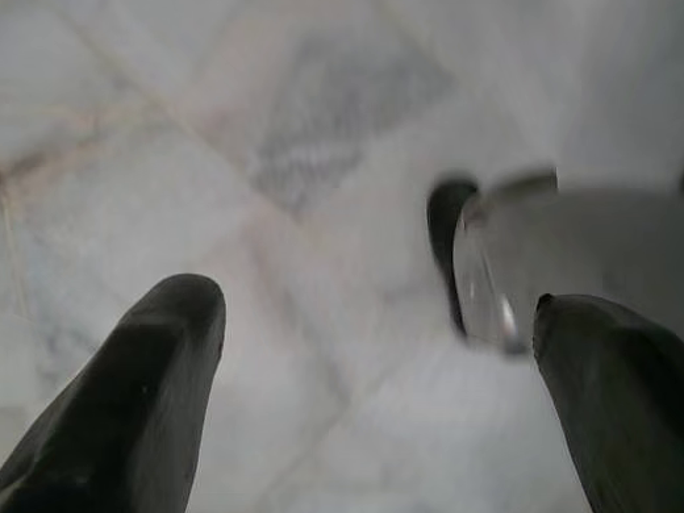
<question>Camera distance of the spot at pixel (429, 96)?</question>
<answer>60.5 cm</answer>
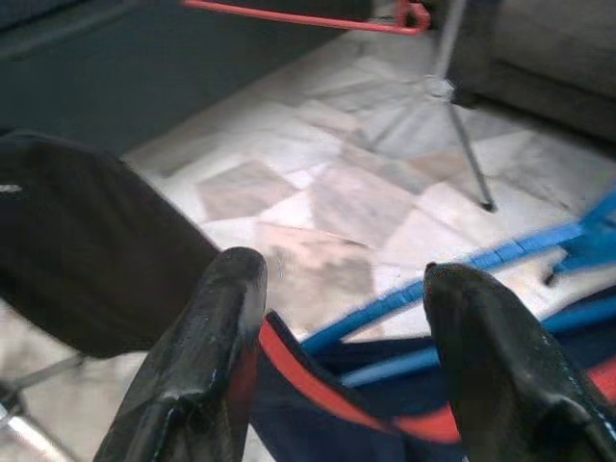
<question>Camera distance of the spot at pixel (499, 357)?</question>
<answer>6.4 cm</answer>
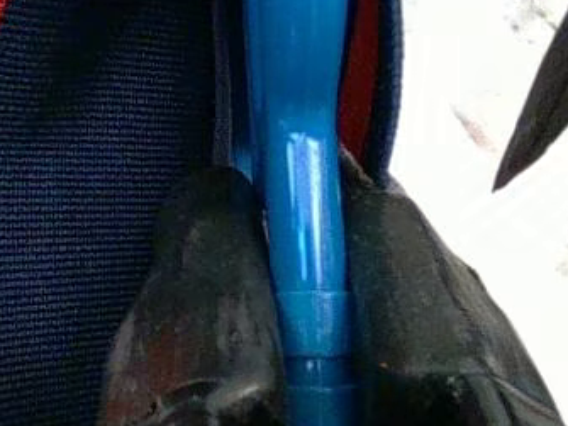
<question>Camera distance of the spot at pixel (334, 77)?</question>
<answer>7.2 cm</answer>
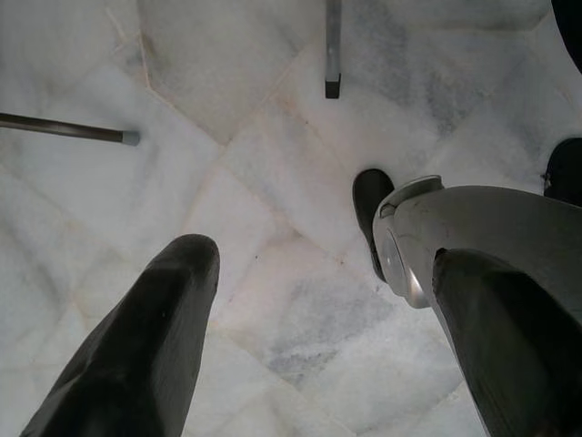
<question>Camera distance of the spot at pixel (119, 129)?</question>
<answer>65.3 cm</answer>
